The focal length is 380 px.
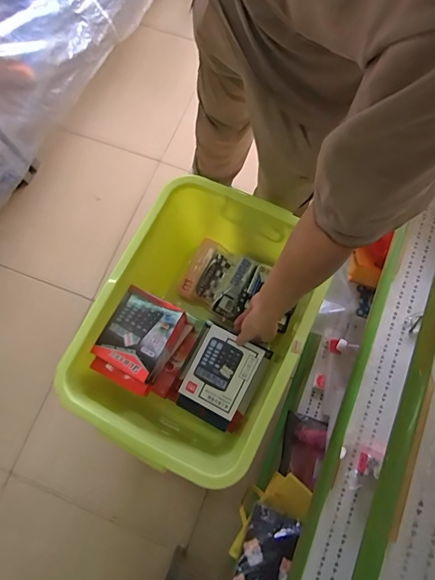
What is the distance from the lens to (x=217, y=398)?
2.442 feet

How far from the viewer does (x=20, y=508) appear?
1.202 metres

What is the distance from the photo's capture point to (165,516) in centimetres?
118.4

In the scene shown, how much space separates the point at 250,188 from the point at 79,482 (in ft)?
3.690

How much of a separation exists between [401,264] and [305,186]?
0.332 m

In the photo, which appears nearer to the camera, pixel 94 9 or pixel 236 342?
pixel 236 342

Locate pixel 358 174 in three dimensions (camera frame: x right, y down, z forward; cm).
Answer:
(12.0, -9.8, 32.0)

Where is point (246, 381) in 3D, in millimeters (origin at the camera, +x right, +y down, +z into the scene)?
(57, 179, 738)

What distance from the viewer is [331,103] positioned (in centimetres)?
54.3

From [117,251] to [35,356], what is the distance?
485 millimetres

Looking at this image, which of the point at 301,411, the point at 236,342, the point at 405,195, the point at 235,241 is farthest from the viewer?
the point at 301,411

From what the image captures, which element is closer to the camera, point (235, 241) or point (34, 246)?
point (235, 241)

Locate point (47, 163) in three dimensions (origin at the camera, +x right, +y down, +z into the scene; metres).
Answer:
(-0.677, -0.505, 1.501)

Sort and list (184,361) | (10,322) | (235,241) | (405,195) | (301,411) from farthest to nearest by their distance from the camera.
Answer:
(10,322)
(301,411)
(235,241)
(184,361)
(405,195)

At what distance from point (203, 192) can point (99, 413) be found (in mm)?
468

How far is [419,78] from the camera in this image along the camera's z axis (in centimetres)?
21.8

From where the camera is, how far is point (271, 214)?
29.62 inches

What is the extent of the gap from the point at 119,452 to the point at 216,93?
1.148 meters

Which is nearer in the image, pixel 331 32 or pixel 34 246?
pixel 331 32

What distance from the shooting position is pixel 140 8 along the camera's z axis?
5.406 feet

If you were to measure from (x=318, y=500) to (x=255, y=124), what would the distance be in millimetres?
729

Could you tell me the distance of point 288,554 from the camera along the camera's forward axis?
3.021 feet

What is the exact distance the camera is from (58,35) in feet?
4.354
